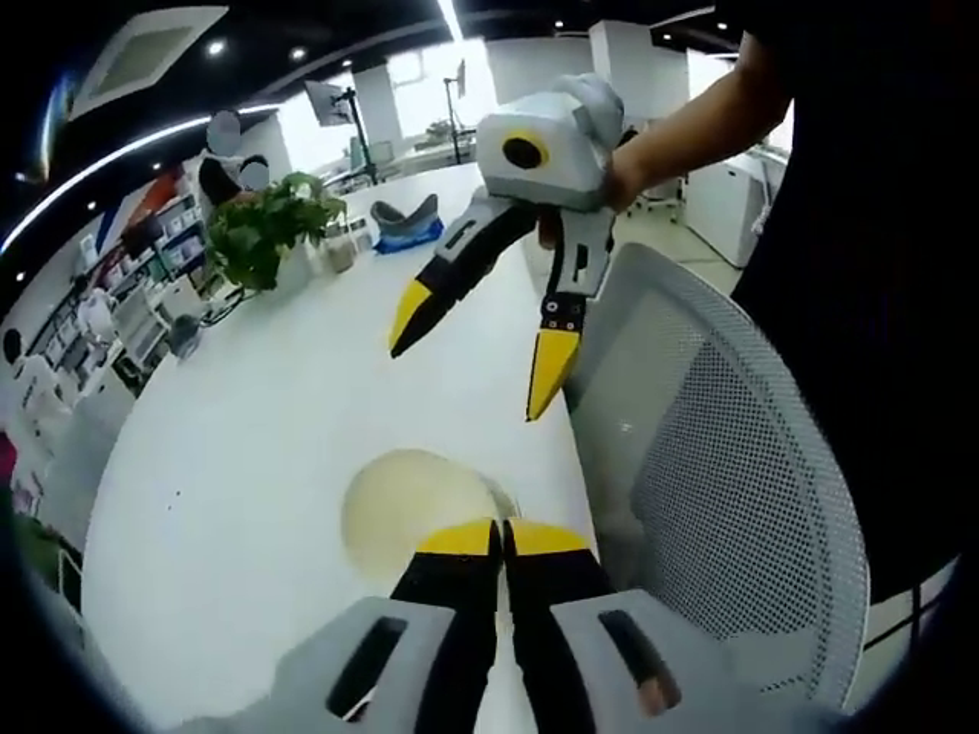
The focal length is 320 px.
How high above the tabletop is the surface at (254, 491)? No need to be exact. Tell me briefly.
Its height is 0 centimetres.
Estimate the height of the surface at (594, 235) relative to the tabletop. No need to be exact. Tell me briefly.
It's 21 centimetres up.
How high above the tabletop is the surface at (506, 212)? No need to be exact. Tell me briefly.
It's 21 centimetres up.
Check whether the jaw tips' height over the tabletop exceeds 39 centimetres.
No.
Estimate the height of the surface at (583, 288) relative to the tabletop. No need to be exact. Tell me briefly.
It's 19 centimetres up.
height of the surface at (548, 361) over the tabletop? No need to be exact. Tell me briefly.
Its height is 17 centimetres.
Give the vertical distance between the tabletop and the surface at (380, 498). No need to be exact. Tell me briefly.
It's 17 centimetres up.
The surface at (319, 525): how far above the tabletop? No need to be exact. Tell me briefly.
It's 0 centimetres up.
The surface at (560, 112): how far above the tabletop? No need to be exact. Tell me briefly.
It's 28 centimetres up.
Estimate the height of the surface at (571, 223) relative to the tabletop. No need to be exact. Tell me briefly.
Its height is 21 centimetres.
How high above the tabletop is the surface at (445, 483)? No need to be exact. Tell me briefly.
It's 17 centimetres up.
